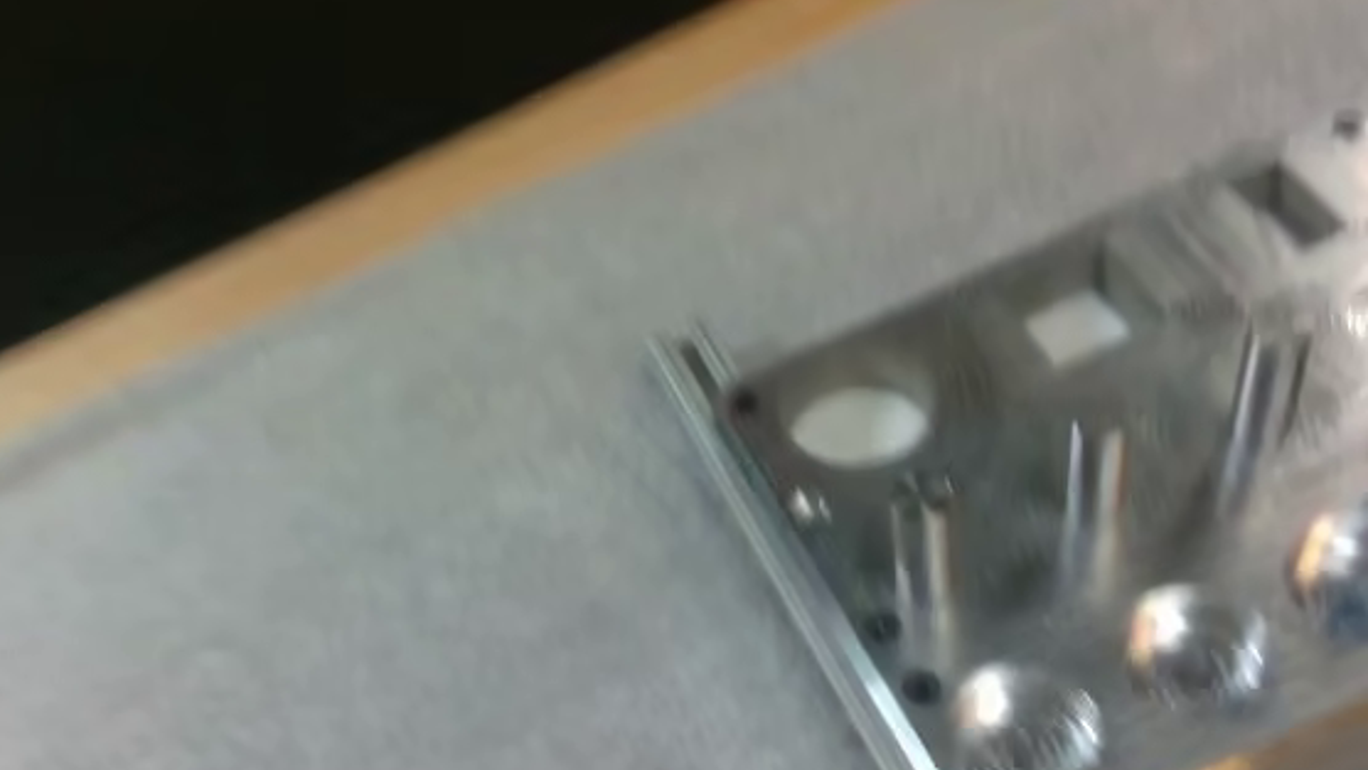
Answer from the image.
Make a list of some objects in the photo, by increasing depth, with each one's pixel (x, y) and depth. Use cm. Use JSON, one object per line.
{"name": "metal peg", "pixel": [921, 505], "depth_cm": 40.6}
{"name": "metal peg", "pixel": [1096, 471], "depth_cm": 41.9}
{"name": "metal peg", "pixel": [1268, 385], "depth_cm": 42.1}

